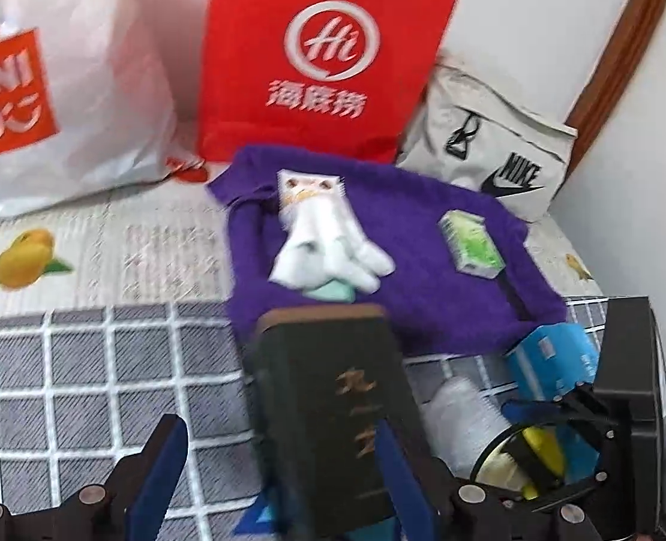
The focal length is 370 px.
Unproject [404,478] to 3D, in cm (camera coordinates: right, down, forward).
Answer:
(2.0, 5.3, 8.4)

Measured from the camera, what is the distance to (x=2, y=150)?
17.8cm

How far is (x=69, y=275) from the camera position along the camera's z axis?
227mm

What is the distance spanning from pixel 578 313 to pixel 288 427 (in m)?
0.436

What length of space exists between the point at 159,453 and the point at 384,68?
0.369 meters

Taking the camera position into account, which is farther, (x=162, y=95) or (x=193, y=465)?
(x=162, y=95)

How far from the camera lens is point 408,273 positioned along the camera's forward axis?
1.106ft

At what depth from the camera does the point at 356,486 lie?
0.479 ft

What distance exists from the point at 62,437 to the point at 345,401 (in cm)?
16.5

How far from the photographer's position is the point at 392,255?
0.349m

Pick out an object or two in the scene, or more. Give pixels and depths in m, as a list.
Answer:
- Nike bag (497,156): 0.434 m
- checked grey cloth (47,390): 0.162 m
- white Miniso bag (35,90): 0.163 m
- small green packet (470,244): 0.366 m
- purple towel (438,265): 0.364 m
- red paper bag (323,42): 0.297 m

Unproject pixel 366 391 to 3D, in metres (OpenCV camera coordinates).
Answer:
(0.018, 0.061, 0.180)

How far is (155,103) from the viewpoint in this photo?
271mm

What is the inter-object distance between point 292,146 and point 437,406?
11.36 inches

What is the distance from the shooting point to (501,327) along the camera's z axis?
0.289 meters

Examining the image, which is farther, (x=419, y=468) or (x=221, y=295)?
(x=221, y=295)

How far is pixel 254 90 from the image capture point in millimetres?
321

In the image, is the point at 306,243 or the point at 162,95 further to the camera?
the point at 162,95
